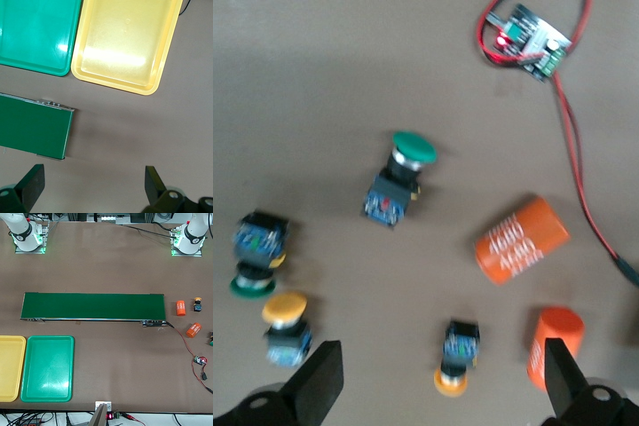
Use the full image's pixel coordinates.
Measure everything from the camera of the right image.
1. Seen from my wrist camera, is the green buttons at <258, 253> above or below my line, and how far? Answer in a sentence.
According to the wrist camera, the green buttons at <258, 253> sits relative to the claw's center line at 16 mm up.
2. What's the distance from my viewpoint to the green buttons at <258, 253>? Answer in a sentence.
The green buttons at <258, 253> is at a depth of 312 mm.
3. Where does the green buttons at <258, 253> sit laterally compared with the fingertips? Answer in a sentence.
The TCP must translate sideways to align with the green buttons at <258, 253>, by 180 mm left.
